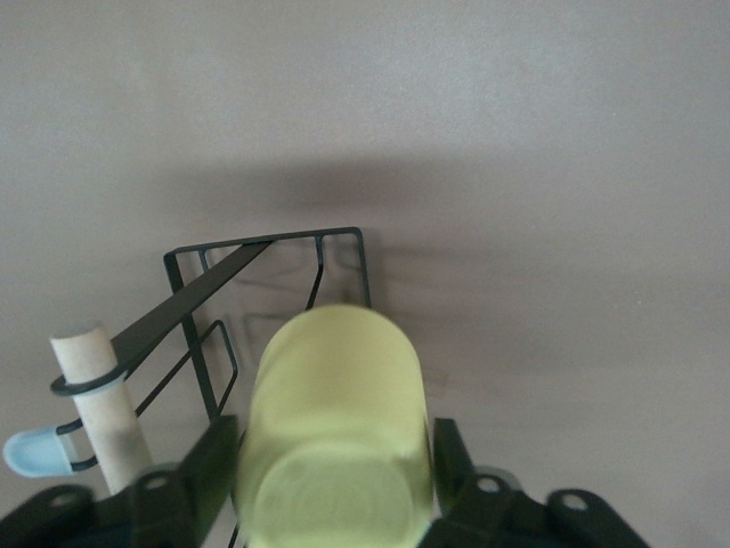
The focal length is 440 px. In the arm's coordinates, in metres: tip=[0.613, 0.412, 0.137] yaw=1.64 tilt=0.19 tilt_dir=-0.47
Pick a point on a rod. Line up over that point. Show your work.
Rod: at (111, 430)
Where the gripper would land: (338, 436)
Gap right in the picture: about -0.060 m
Gap up in the picture: about 0.024 m
Picture right, in the arm's axes = (cos(yaw), sin(yaw)) = (cos(1.64), sin(1.64)) = (-0.069, 0.998)
Picture up, in the arm's axes = (-sin(yaw), cos(yaw)) = (-0.998, -0.069)
Move = gap right * picture right + gap up * picture up = -0.060 * (-0.069, 0.998) + 0.024 * (-0.998, -0.069) = (-0.020, -0.062) m
Goal = tip + move = (0.613, 0.412) + (-0.020, -0.062) = (0.593, 0.350) m
Length of the move = sqrt((-0.020)^2 + (-0.062)^2) = 0.065 m
Lined up already (within 0.02 m)? 0.065 >= 0.02, so no
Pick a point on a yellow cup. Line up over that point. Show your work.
Yellow cup: at (337, 411)
Where the gripper would land: (338, 436)
Gap right in the picture: about 0.005 m
Gap up in the picture: about 0.031 m
Picture right, in the arm's axes = (cos(yaw), sin(yaw)) = (cos(1.64), sin(1.64)) = (-0.069, 0.998)
Picture up, in the arm's axes = (-sin(yaw), cos(yaw)) = (-0.998, -0.069)
Move = gap right * picture right + gap up * picture up = 0.005 * (-0.069, 0.998) + 0.031 * (-0.998, -0.069) = (-0.031, 0.003) m
Goal = tip + move = (0.613, 0.412) + (-0.031, 0.003) = (0.582, 0.415) m
Length of the move = sqrt((-0.031)^2 + 0.003^2) = 0.031 m
Lined up already (within 0.02 m)? 0.031 >= 0.02, so no
